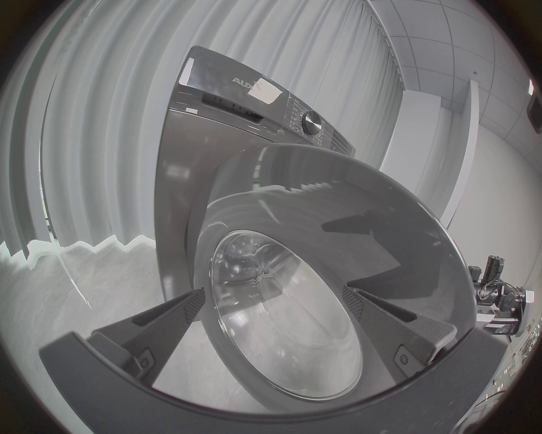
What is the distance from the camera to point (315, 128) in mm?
315

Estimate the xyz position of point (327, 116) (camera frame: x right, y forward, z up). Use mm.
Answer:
(452, 980, 794)

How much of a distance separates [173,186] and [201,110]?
14.5 centimetres

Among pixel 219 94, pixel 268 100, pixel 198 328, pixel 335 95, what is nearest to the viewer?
pixel 219 94

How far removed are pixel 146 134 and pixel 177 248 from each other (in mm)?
610

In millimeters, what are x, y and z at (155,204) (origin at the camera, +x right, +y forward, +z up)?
(-218, 235, 24)

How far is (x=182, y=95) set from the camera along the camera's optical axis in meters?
0.168

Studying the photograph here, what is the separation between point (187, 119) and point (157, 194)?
143 mm

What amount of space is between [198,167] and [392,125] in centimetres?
260.2

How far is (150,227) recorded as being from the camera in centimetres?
71.2

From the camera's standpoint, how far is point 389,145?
5.665 ft

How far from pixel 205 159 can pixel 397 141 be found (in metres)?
2.645

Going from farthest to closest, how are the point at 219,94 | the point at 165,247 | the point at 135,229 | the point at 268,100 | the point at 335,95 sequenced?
the point at 335,95, the point at 135,229, the point at 165,247, the point at 268,100, the point at 219,94

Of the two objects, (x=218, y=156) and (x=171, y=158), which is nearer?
(x=171, y=158)

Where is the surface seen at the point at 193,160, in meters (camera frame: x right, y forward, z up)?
(-0.139, 0.236, 0.101)

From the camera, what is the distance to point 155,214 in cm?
24.3

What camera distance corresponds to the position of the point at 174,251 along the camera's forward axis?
29.9cm

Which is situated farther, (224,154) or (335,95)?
(335,95)

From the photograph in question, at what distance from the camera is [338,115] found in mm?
1022

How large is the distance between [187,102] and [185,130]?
0.047 meters

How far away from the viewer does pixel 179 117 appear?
186 millimetres

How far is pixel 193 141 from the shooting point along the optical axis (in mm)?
219

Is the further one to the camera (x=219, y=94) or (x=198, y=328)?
(x=198, y=328)
